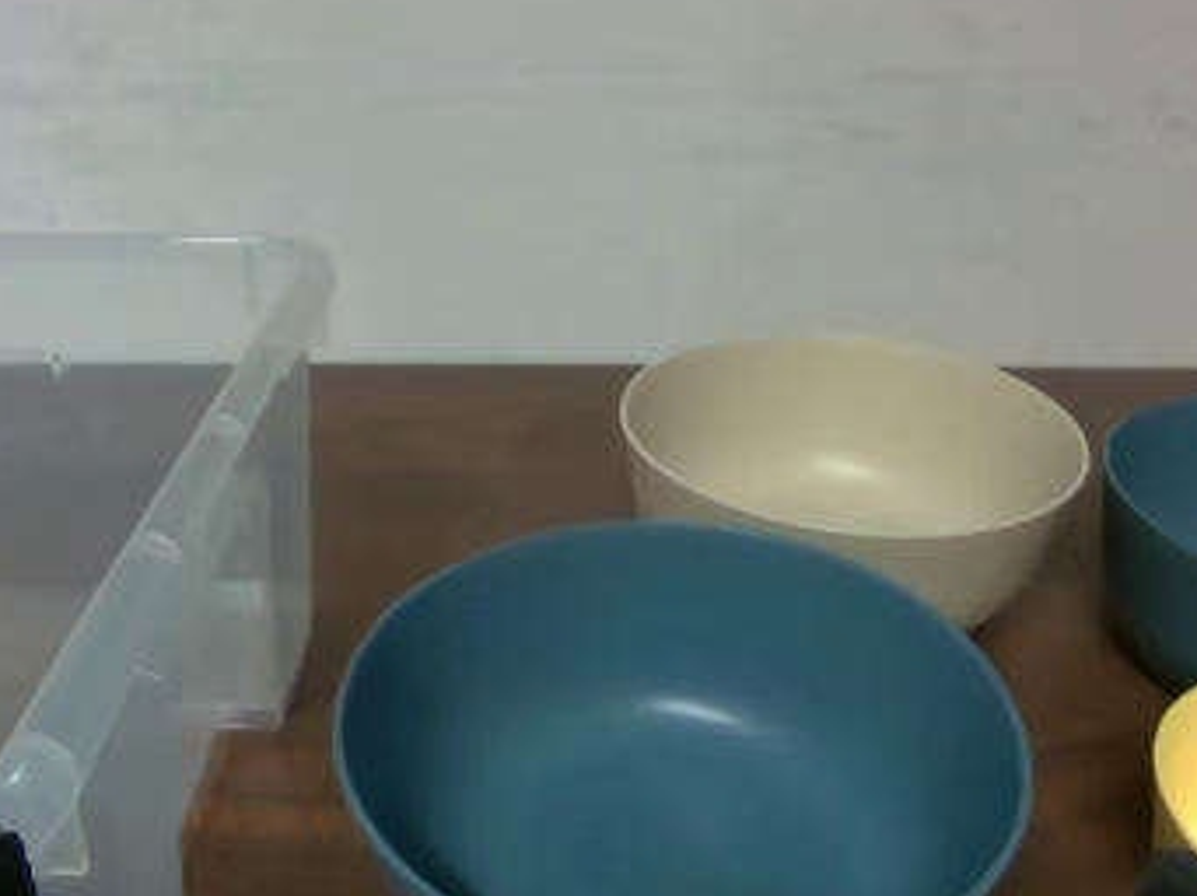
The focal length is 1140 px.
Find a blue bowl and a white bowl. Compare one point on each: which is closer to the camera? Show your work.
Blue bowl: at (687, 764), depth ≈ 35.0 cm
White bowl: at (859, 446), depth ≈ 48.7 cm
Depths: 35.0 < 48.7
Closer: blue bowl
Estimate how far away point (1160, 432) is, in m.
0.421
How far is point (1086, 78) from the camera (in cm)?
52.5
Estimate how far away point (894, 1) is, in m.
0.503
